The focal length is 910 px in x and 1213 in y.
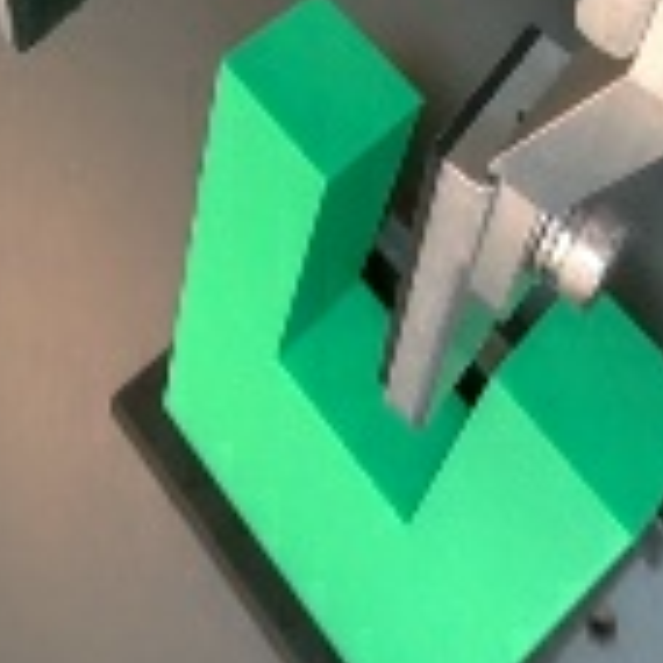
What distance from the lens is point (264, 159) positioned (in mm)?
183

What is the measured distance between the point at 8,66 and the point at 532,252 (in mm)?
247

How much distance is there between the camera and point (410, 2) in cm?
26.4

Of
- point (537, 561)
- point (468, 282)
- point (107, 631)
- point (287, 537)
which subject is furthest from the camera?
point (107, 631)

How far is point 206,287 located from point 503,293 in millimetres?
110

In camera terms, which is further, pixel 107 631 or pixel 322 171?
pixel 107 631

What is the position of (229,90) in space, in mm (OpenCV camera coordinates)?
(-21, -37, 183)

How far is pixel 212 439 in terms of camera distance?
0.804ft

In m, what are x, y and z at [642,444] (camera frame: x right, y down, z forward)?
(0.052, 0.015, 0.165)

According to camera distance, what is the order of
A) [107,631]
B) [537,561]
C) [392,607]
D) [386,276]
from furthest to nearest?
[107,631]
[386,276]
[392,607]
[537,561]

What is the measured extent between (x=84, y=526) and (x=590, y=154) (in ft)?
0.78

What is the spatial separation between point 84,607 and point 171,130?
0.413ft

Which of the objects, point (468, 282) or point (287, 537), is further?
point (287, 537)

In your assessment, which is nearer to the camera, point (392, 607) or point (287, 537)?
point (392, 607)

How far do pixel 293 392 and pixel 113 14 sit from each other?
142 millimetres

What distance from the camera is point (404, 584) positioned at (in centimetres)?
20.7

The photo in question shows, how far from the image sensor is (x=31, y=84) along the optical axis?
0.31 meters

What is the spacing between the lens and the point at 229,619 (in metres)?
0.28

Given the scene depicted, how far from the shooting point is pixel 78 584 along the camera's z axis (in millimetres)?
305

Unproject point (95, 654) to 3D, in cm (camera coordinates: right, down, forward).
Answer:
(-8.1, 8.3, 30.2)

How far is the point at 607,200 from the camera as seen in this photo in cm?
24.8

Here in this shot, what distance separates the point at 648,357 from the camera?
175mm

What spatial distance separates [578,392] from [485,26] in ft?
0.38
